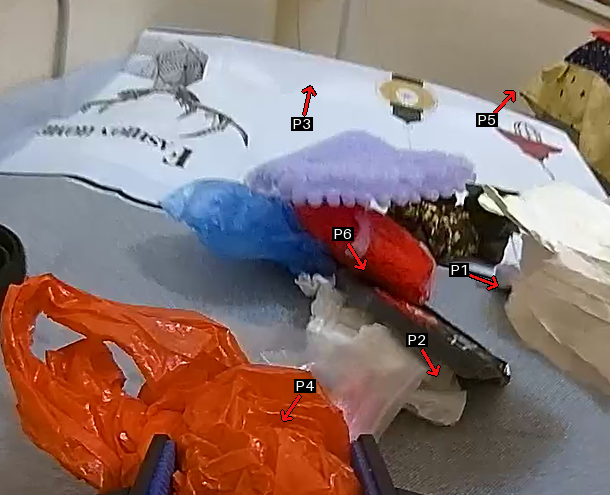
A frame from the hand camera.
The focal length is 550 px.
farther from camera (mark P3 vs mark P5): mark P5
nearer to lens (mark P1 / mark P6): mark P6
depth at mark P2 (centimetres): 22
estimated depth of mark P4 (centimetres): 12
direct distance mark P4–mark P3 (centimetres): 45
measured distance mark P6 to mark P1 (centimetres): 11
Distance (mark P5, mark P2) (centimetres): 159
